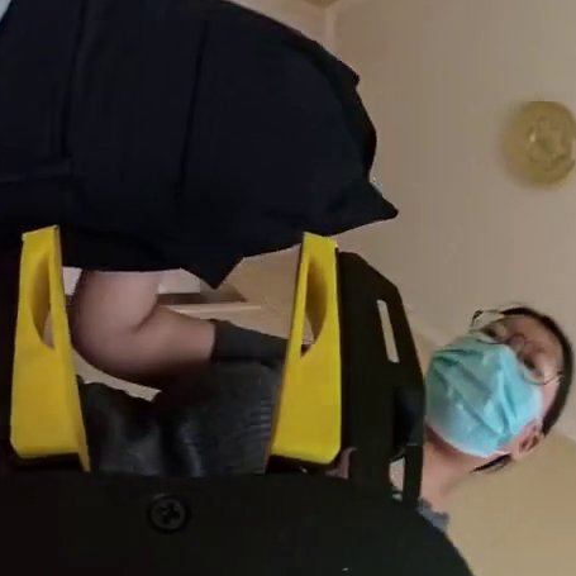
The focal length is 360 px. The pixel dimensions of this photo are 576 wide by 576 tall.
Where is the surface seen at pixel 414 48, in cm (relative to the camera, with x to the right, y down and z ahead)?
(96.1, -153.2, 205.6)

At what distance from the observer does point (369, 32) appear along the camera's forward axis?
229.2 cm

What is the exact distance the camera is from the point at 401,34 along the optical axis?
6.849 feet

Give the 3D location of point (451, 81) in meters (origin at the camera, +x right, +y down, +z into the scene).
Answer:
(1.097, -1.200, 1.932)

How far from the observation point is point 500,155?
1.797m

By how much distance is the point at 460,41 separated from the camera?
1.790 meters

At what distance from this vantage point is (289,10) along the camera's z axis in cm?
228.2

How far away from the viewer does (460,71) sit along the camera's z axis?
1.861m

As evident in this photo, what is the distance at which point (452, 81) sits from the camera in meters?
1.922

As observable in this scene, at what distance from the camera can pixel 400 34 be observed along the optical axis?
210.0cm

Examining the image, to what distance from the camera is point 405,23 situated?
2039mm
